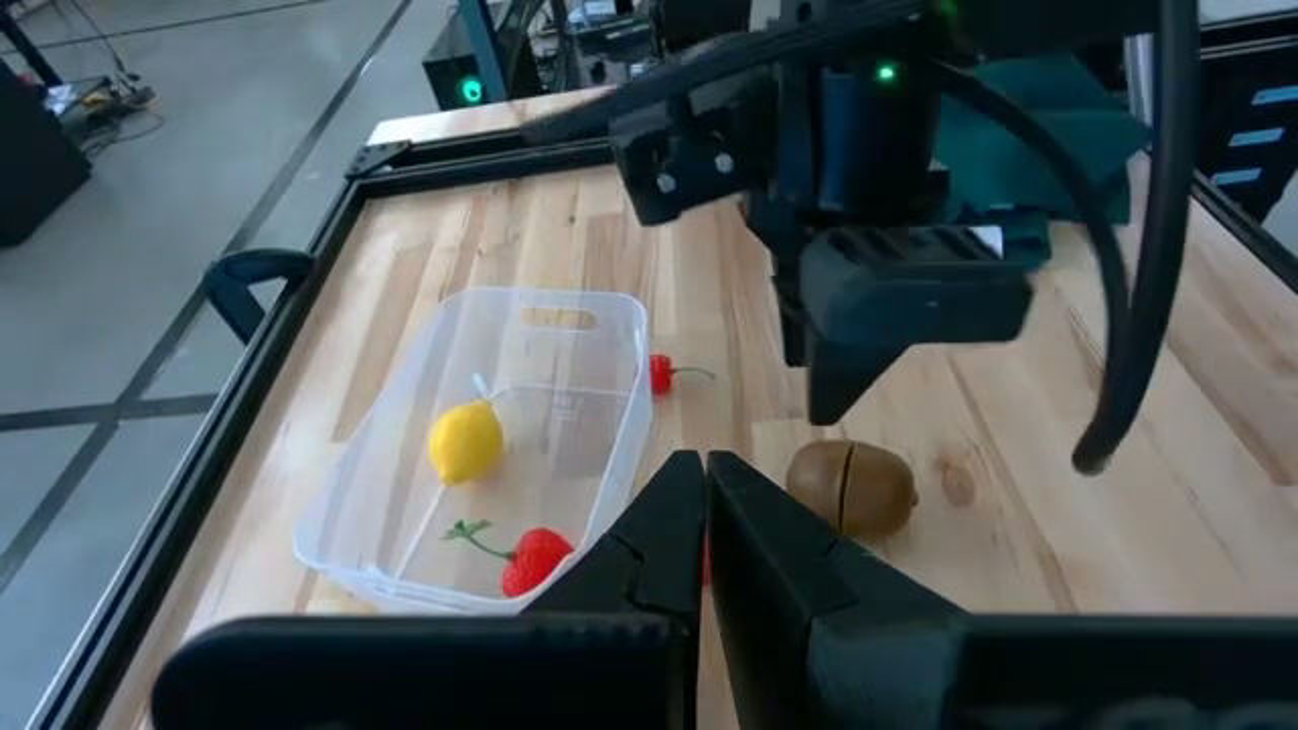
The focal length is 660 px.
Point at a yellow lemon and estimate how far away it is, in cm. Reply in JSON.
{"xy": [467, 441], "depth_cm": 41.6}
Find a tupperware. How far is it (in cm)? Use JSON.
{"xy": [376, 487], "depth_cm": 43.2}
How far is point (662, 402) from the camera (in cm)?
45.0
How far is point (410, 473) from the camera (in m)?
0.435
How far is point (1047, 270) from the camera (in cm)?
47.8
